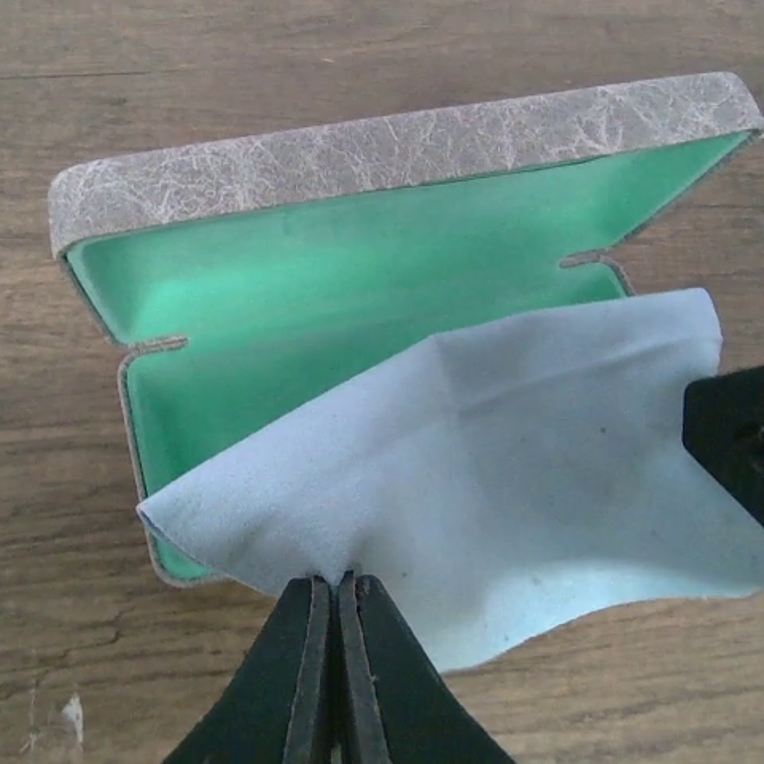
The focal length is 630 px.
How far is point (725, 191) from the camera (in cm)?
24.6
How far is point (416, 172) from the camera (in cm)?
12.4
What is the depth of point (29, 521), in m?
0.170
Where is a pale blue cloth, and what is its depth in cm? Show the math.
Pixel: (500, 462)
Endpoints: (415, 346), (496, 655)
Apparent span = √((496 - 415)² + (655 - 346)²) = 319 px
Actual span ≈ 5.5 cm
Distance from the camera = focal length · actual span / apparent span = 630 · 5.5 / 319 = 10.9 cm
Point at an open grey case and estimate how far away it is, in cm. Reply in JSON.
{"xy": [292, 158], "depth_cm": 12.0}
